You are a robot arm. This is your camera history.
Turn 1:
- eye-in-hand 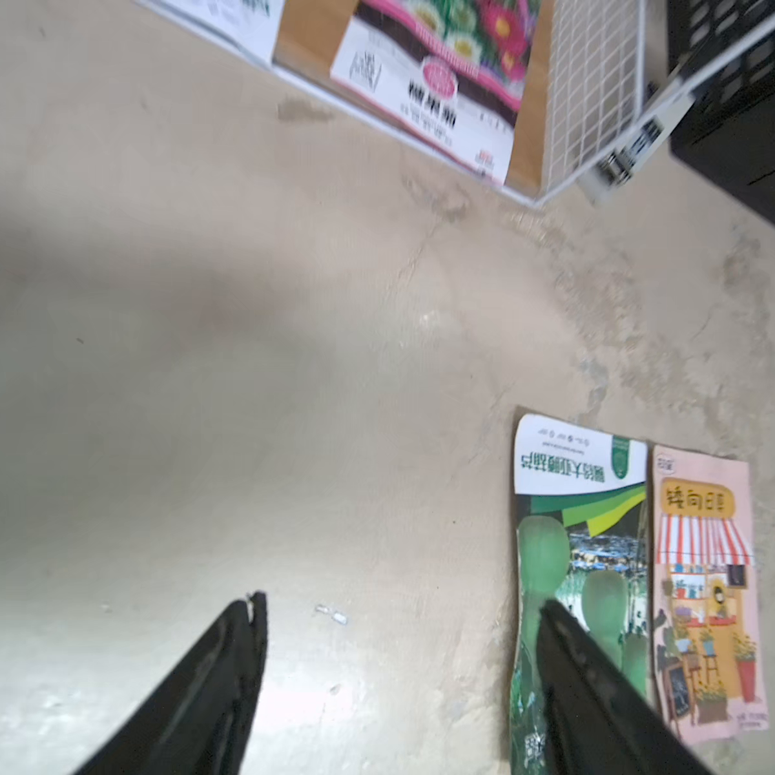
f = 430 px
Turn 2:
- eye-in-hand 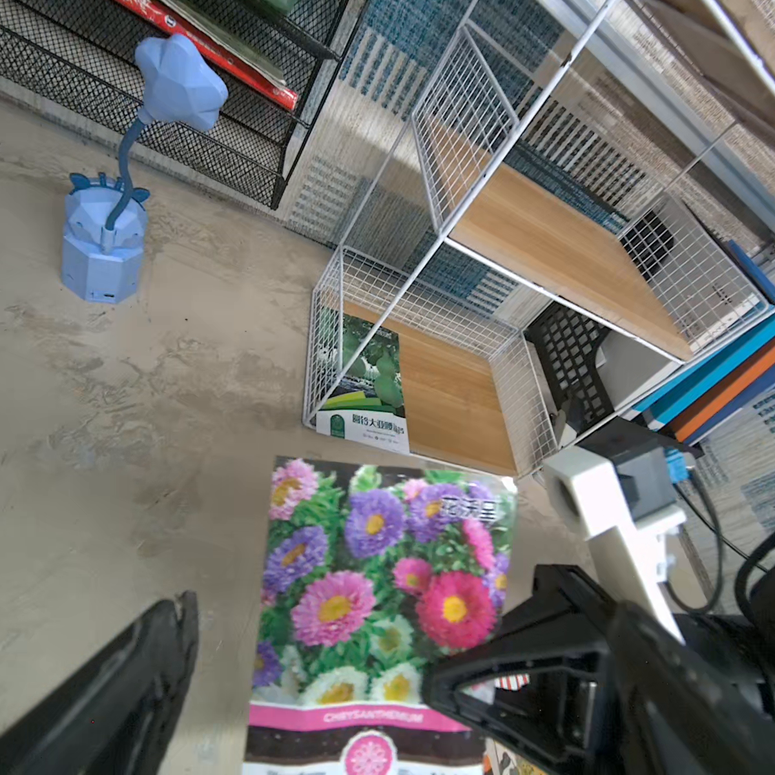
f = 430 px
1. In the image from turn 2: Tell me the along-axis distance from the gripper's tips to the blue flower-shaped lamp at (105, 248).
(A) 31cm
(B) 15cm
A
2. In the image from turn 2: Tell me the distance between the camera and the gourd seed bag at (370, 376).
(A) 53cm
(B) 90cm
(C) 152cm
A
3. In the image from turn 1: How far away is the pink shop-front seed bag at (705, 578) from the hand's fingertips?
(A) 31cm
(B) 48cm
A
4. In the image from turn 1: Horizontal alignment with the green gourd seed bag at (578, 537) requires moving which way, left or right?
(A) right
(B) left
A
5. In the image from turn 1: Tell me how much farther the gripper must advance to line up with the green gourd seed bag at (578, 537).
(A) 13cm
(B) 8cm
A
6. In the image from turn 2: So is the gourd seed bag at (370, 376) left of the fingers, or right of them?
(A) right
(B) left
B
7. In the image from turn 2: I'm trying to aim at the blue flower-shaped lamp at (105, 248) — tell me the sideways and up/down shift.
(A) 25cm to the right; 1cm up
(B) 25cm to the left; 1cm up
B
